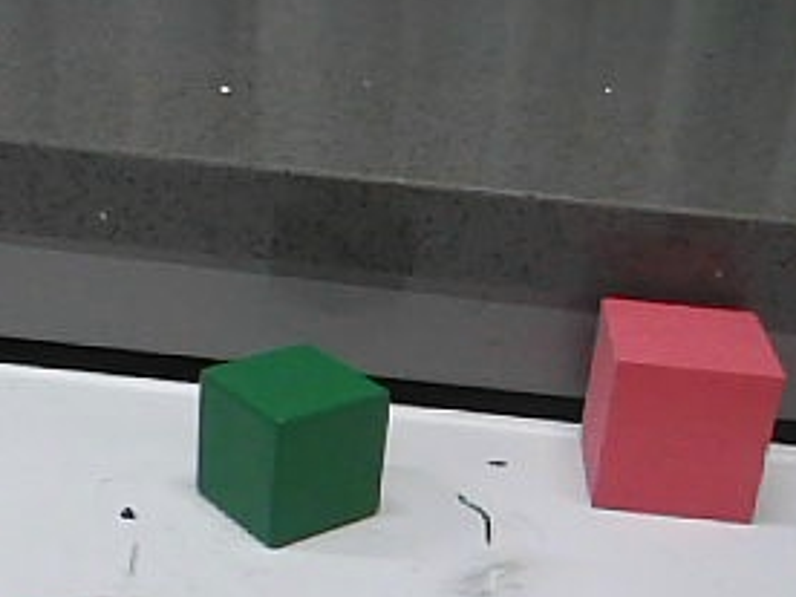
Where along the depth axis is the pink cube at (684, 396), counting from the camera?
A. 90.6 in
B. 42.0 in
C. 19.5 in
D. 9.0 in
C

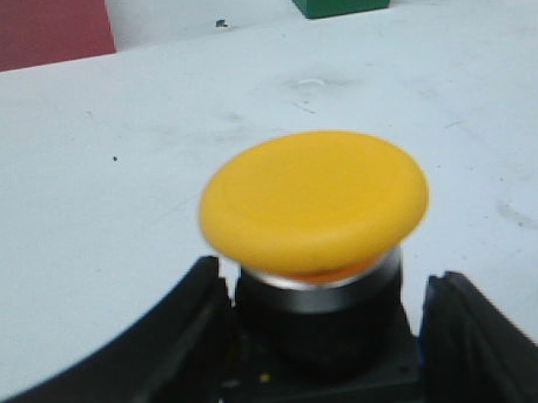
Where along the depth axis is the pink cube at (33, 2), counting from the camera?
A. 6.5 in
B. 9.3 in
B

